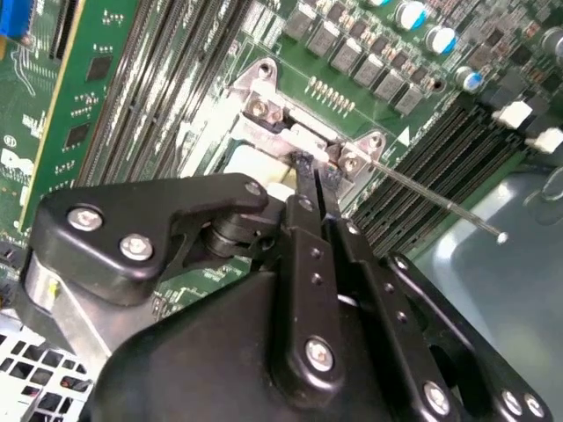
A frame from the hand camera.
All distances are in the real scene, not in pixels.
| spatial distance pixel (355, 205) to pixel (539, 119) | 80 millimetres |
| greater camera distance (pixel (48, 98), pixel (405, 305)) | pixel (48, 98) |
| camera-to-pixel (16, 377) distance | 231 millimetres |
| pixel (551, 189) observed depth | 140 millimetres |
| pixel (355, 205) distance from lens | 170 millimetres |
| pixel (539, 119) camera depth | 130 millimetres |
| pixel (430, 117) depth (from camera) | 146 millimetres |
